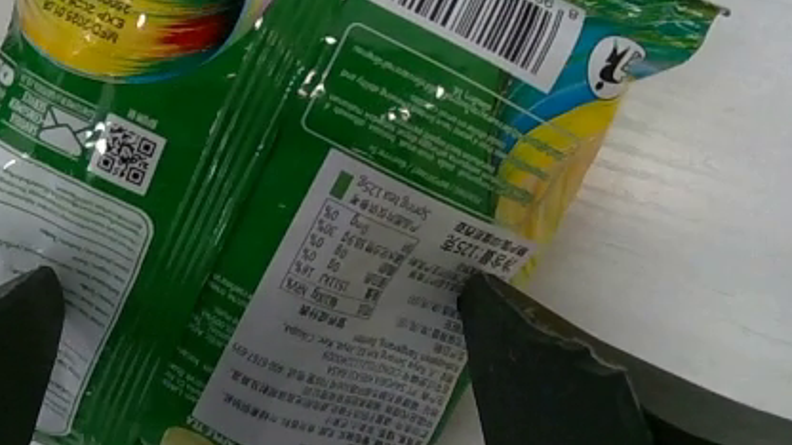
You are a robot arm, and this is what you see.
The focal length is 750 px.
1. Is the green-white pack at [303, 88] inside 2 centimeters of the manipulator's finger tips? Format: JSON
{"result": false}
